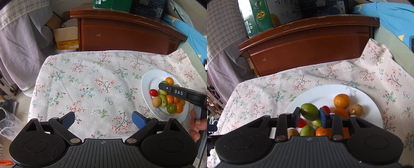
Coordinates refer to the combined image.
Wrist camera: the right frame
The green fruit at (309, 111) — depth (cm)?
13.1 cm.
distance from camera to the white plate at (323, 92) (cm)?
About 22.8 cm from the camera.
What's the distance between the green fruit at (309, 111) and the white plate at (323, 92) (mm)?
It's about 105 mm.
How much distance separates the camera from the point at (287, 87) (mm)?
Maybe 283 mm.
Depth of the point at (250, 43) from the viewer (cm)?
25.7 cm.
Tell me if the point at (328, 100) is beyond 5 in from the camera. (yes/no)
yes
